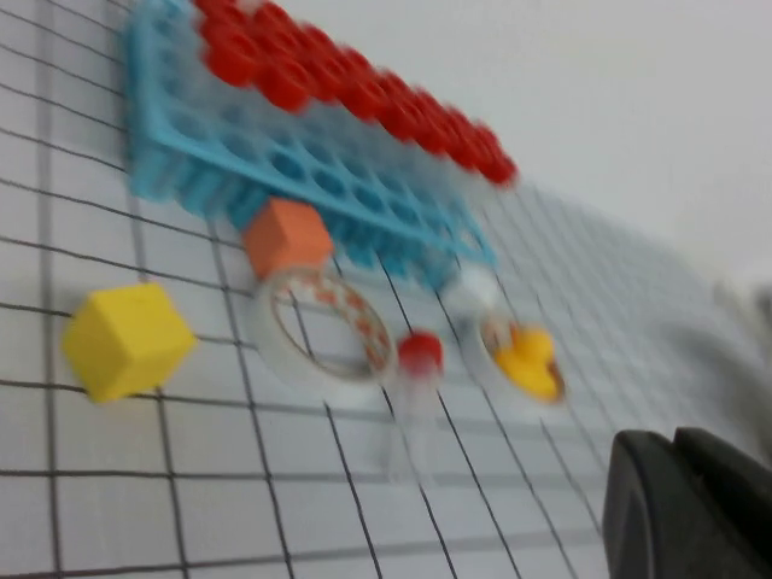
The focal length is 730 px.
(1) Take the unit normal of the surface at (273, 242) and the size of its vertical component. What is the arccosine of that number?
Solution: 89 deg
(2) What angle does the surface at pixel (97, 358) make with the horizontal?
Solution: 89 deg
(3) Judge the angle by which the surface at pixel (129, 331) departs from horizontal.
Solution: 3 deg
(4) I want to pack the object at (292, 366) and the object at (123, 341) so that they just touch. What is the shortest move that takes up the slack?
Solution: 0.07 metres
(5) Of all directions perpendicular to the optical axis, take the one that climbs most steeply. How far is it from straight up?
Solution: 29 deg
